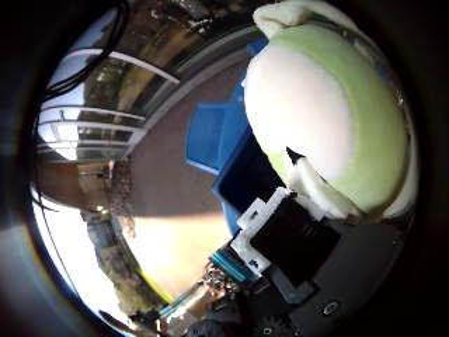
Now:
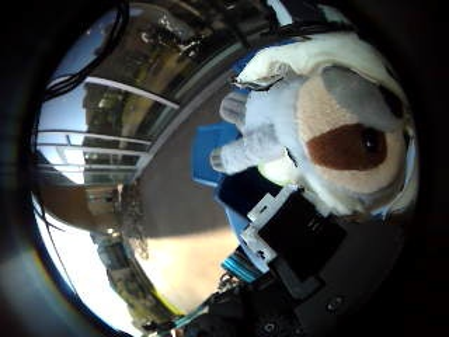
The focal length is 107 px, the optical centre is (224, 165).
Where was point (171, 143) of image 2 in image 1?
[167, 120]
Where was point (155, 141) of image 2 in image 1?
[150, 116]
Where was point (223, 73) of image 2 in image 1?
[233, 52]
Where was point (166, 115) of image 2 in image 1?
[165, 90]
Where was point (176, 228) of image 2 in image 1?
[164, 208]
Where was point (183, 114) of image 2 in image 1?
[183, 90]
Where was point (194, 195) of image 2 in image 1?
[185, 177]
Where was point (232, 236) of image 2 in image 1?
[223, 223]
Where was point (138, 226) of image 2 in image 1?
[127, 204]
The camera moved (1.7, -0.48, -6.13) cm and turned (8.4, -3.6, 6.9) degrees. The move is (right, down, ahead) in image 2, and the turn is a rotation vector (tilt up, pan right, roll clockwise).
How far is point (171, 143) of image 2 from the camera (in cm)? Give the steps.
In image 1: (167, 120)
Lens distortion: too large to triangulate
Depth ≈ 185.5 cm
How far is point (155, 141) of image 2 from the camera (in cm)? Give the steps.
In image 1: (150, 116)
Lens distortion: too large to triangulate
Depth ≈ 184.4 cm
